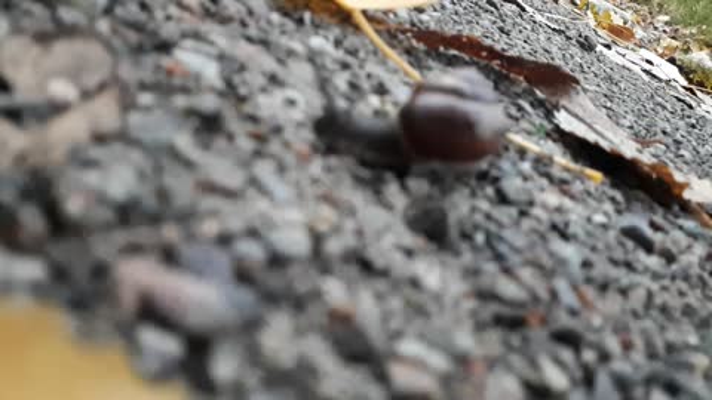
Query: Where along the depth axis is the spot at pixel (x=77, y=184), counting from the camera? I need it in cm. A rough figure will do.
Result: approx. 15cm
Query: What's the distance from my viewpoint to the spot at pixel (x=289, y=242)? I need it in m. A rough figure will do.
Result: approx. 0.16m
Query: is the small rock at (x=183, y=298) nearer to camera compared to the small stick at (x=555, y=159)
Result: yes
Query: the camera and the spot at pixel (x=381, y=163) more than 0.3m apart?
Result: no
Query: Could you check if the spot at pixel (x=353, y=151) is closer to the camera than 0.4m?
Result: yes
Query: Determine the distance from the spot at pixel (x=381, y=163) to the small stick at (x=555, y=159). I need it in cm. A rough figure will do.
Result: approx. 5cm
